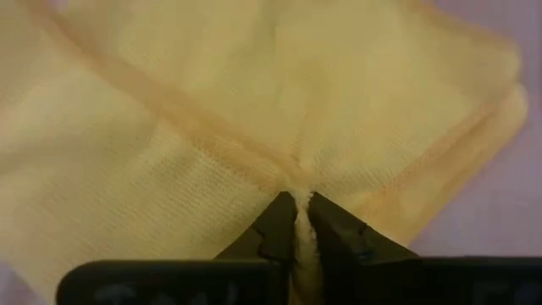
Along the viewing direction, how far away is the point at [28, 126]? Answer in a sentence.
Answer:
Looking through the camera, the point at [28, 126] is about 0.112 m away.
Which lies at the greater depth: the point at [341, 249] or the point at [483, 166]? Answer in a sentence.
Answer:
When the point at [341, 249] and the point at [483, 166] are compared by camera distance, the farther is the point at [483, 166].
Estimate, in the real 3D scene, the distance from the point at [483, 166] to the point at [28, 126]. Answer in a sentence.
Answer:
Measured in 3D, the distance from the point at [483, 166] to the point at [28, 126] is 0.199 m.
